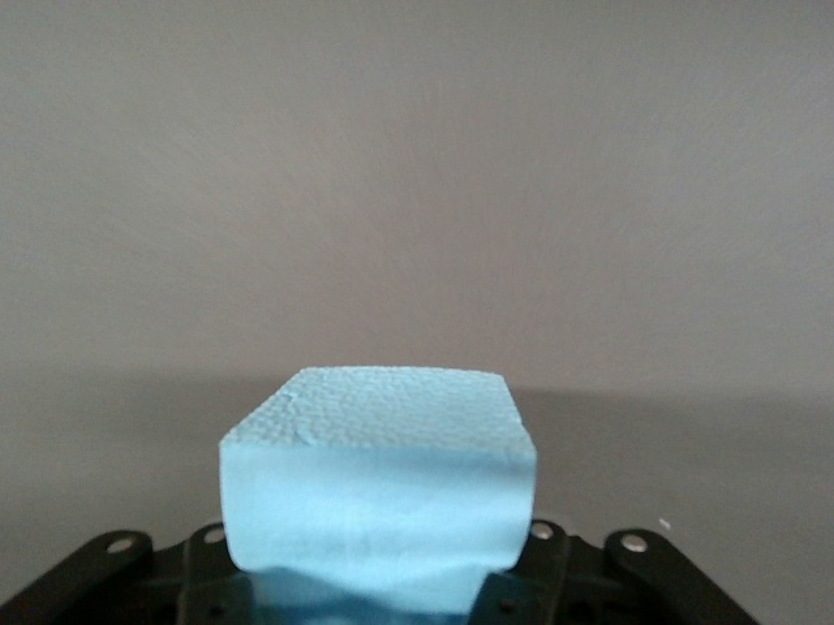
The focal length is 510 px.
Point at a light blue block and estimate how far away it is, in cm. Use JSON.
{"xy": [378, 485], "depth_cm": 9.3}
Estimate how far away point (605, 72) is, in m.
0.224
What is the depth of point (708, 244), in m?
0.224
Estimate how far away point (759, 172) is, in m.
0.220
